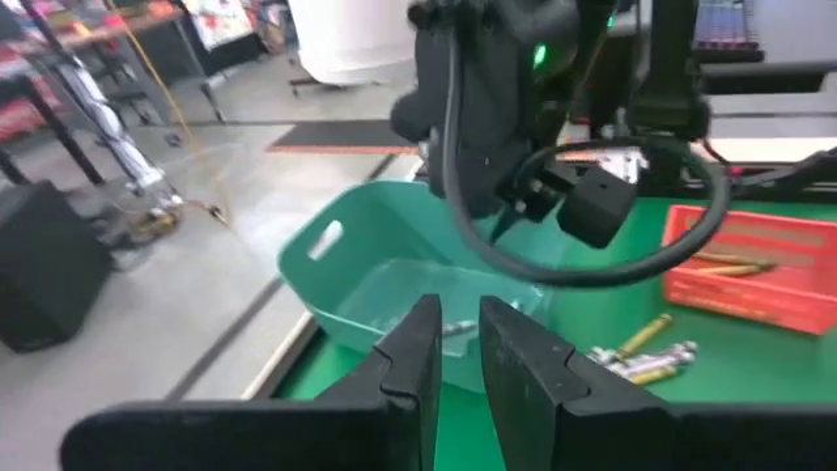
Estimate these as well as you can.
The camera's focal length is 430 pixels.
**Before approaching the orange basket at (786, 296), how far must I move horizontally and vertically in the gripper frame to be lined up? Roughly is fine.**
314 millimeters right and 120 millimeters down

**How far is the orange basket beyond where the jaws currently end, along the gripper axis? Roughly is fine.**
about 238 millimeters

